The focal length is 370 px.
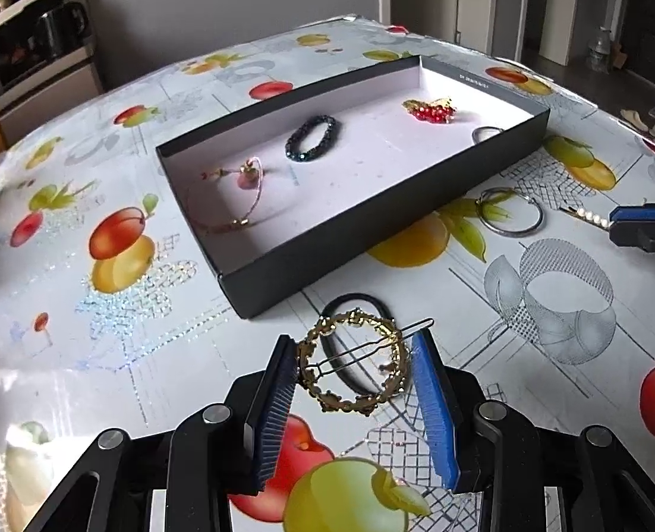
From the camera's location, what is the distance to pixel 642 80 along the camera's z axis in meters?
2.296

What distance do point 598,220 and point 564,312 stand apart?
0.200 feet

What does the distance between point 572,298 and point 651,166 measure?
0.236 metres

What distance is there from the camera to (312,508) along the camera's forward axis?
13.2 centimetres

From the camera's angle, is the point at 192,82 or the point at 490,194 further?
the point at 192,82

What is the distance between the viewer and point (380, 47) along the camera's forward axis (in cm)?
48.9

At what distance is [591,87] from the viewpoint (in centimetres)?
206.0

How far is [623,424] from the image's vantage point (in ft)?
0.416

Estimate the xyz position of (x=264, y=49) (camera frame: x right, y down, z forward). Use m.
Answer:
(-0.114, -0.365, 0.540)

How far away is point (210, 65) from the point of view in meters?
0.522

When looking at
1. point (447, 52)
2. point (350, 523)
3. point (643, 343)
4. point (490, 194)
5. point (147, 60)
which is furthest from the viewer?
point (147, 60)

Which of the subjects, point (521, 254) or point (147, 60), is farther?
point (147, 60)

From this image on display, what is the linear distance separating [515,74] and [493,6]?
202.7 centimetres

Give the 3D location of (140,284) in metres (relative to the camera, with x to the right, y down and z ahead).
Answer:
(-0.127, 0.013, 0.226)

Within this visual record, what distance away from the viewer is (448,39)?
2080mm

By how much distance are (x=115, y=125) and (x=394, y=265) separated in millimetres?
434

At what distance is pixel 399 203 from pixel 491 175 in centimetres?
10.0

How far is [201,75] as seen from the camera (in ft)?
1.600

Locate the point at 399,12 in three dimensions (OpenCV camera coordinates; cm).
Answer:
(42.1, -158.1, 185.9)

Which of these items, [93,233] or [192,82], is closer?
[93,233]

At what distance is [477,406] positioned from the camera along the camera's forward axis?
0.251 ft

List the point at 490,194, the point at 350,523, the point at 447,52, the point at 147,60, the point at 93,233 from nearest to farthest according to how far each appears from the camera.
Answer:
the point at 350,523 → the point at 490,194 → the point at 93,233 → the point at 447,52 → the point at 147,60

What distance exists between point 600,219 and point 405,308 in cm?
13.1
